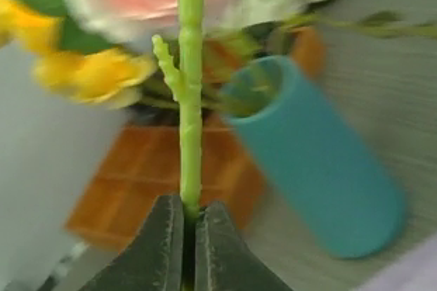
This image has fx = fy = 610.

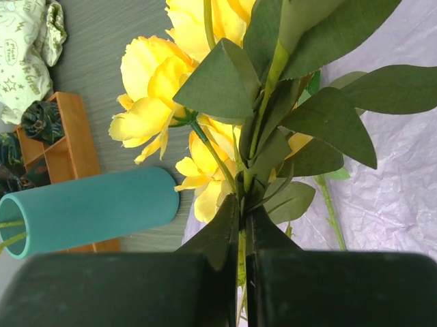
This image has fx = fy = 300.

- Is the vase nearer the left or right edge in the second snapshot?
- left
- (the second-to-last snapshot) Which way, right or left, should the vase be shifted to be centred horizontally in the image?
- left
